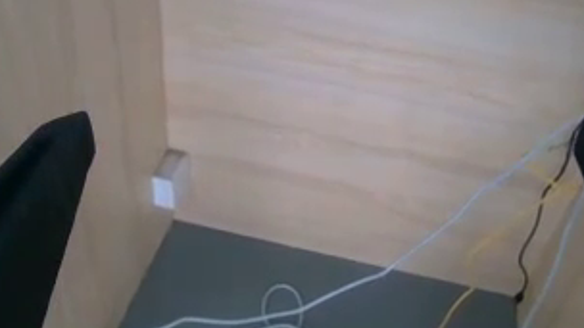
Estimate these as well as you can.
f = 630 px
Find the real distance, not the image one, between the spot at pixel x=202, y=179 and the spot at pixel x=319, y=4.
Answer: around 46 cm
Find the real distance, not the image one, between the spot at pixel x=583, y=250 and the spot at pixel x=342, y=98.
Answer: around 45 cm
Find the real distance, not the image one, between the spot at pixel x=319, y=173 and the spot at pixel x=254, y=238.
Answer: around 24 cm
